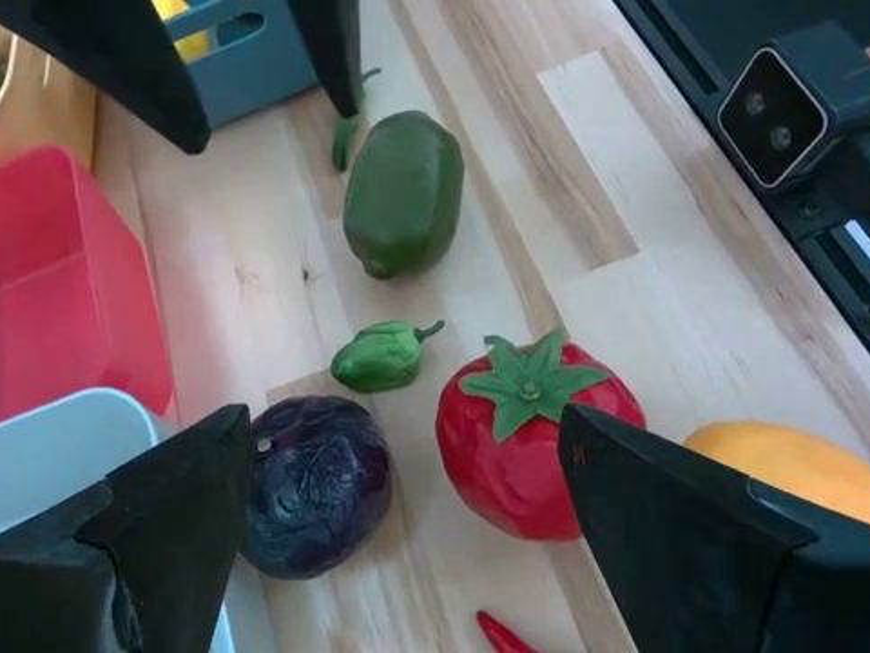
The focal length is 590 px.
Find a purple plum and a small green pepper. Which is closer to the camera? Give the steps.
Purple plum: pixel (318, 481), depth ≈ 19.2 cm
Small green pepper: pixel (383, 354), depth ≈ 24.2 cm
Compare the depths: 19.2 < 24.2
Answer: purple plum
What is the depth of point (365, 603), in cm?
22.8
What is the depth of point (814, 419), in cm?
21.7
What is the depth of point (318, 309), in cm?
27.7
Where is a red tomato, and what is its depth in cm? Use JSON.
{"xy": [537, 436], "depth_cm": 17.7}
